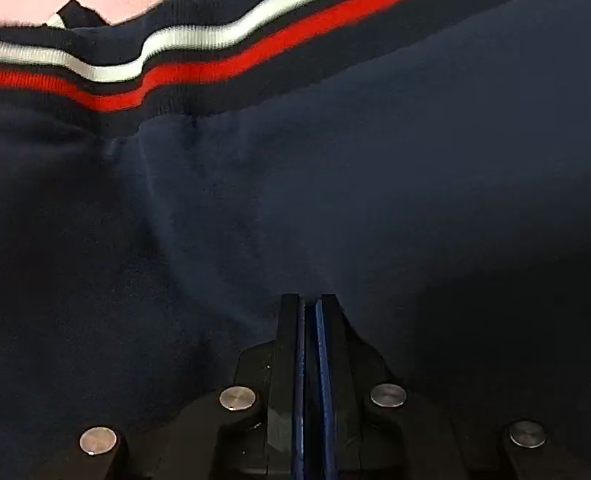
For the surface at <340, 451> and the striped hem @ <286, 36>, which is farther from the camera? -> The striped hem @ <286, 36> is the farther one.
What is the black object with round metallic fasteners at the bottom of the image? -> It is the gripper of the robot or hand-held device.
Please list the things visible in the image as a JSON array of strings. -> ["navy garment", "ribbed band with red and white stripes", "black gripper", "pale pink surface"]
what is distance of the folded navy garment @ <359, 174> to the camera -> Roughly 127 millimetres.
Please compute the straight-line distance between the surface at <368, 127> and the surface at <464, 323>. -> My estimate is 62 millimetres.
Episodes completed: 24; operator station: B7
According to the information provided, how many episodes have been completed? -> A total of 24 episodes have been completed.
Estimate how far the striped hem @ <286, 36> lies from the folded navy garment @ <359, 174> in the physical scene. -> Just about 51 millimetres.
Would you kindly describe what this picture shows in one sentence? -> The picture shows a close view of a navy garment with a red and white striped ribbed band, with a black gripper at the bottom and a small area of pale pink surface at the top left.
